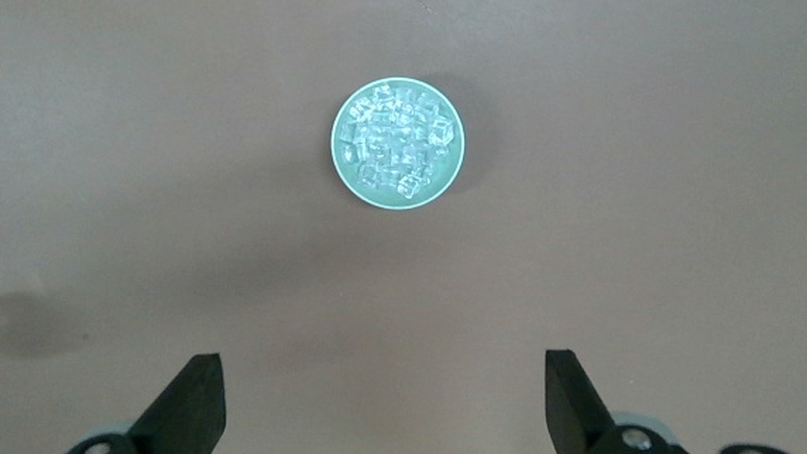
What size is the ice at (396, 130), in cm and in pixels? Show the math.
Physical size ≈ 11.2 cm
Edges: (377, 190), (411, 88)
Size in pixels = √((411 - 377)² + (190 - 88)²) = 108 px
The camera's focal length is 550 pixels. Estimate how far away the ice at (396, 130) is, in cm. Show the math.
Distance = focal length · physical size / size in pixels = 550 · 11.2 / 108 = 57.0 cm
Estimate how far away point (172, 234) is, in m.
0.617
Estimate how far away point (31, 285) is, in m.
0.624
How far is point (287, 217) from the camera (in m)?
0.616
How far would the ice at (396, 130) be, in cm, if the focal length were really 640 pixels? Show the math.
Distance = focal length · physical size / size in pixels = 640 · 11.2 / 108 = 66.4 cm
